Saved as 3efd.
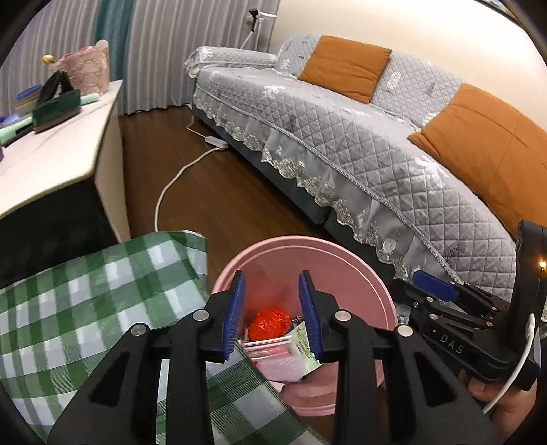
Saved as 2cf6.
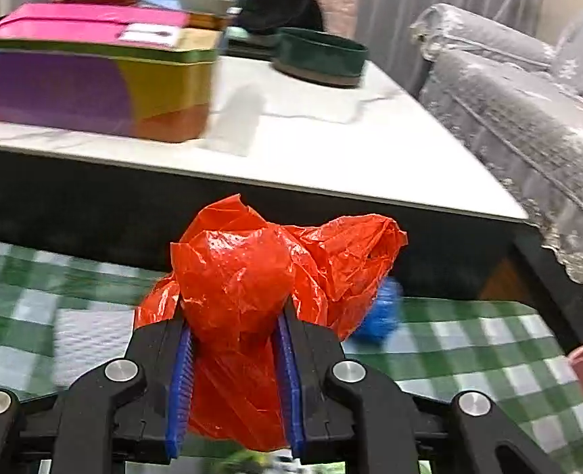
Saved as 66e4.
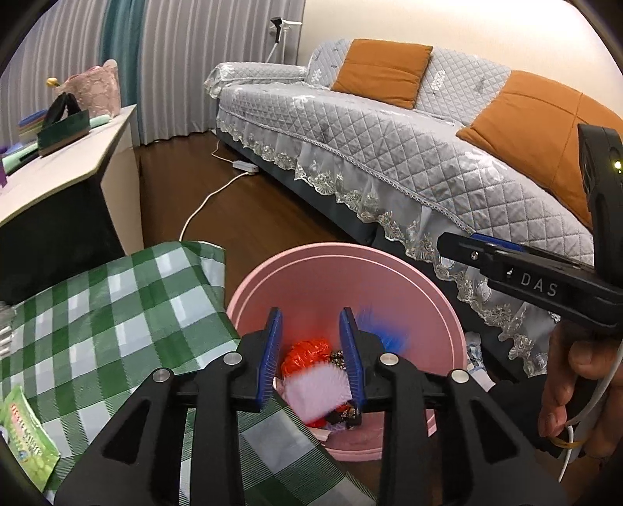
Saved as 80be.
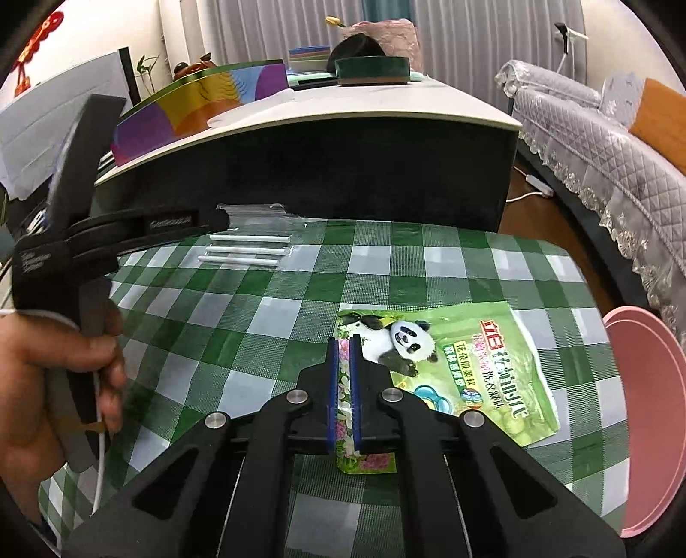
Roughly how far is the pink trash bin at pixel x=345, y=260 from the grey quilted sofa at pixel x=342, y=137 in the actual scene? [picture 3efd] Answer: 33.6 cm.
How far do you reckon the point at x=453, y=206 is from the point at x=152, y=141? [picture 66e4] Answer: 208.5 cm.
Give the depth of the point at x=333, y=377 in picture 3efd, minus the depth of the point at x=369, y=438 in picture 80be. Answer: 21.6 cm.
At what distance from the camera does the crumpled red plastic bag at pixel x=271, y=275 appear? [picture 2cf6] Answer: 10.1 cm.
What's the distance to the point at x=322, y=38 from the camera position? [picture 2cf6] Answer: 61.2 cm.
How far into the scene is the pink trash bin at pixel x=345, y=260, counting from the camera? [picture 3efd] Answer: 31.5 cm.
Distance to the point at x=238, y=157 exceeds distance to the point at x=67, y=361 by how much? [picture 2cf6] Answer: 9.1 cm.
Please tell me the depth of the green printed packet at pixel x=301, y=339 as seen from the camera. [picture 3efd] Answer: 37.1 cm.
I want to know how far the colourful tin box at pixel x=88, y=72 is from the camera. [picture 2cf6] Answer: 26.5 cm.
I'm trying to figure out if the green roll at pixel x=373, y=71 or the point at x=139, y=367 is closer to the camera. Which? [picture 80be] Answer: The point at x=139, y=367.
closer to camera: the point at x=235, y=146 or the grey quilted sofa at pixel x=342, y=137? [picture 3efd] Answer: The grey quilted sofa at pixel x=342, y=137.
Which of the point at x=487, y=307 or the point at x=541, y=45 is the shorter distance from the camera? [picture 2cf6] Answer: The point at x=487, y=307.
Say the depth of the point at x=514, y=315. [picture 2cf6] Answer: 38.5 cm.
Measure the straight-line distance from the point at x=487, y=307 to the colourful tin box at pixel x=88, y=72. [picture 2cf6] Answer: 41.9 cm.
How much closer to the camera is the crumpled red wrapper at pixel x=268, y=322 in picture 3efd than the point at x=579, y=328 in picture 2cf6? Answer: 38.9 cm.
